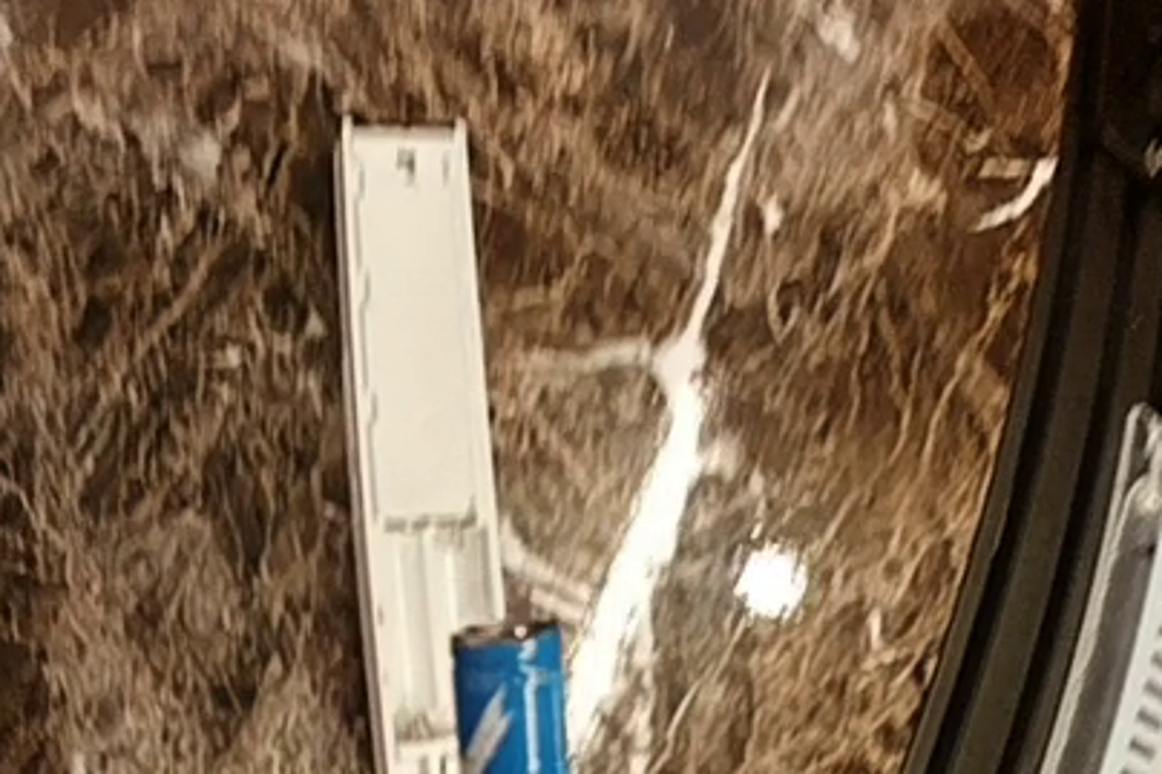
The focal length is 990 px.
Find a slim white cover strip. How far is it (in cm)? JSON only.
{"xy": [427, 502], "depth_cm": 21.0}
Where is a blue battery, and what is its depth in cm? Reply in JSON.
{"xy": [510, 666], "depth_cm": 8.4}
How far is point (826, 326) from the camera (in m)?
0.273
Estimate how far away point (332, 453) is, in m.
0.228
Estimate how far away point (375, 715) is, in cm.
20.8
